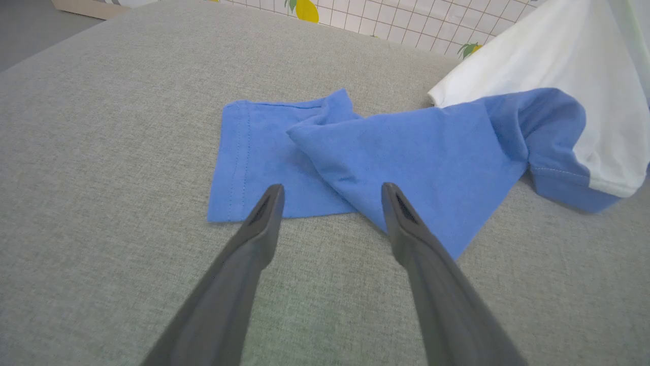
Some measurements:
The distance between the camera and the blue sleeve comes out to 174 millimetres.
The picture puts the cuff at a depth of 172 millimetres.
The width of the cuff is 21 millimetres.
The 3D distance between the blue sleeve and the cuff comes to 122 millimetres.
